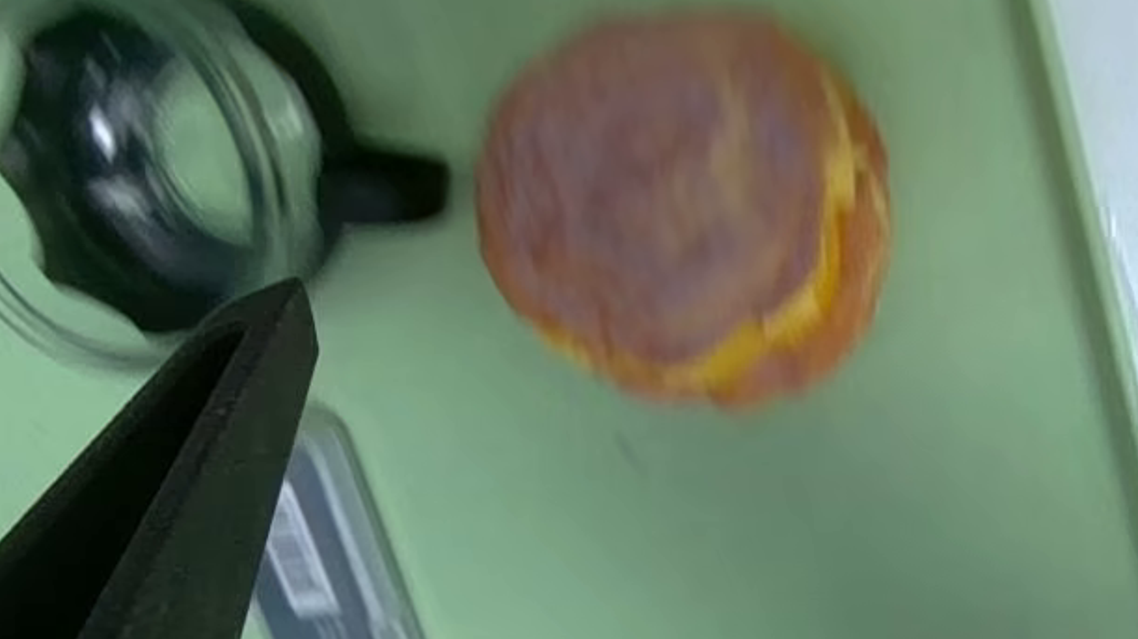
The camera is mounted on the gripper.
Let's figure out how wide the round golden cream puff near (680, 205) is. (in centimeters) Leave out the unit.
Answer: 7.5
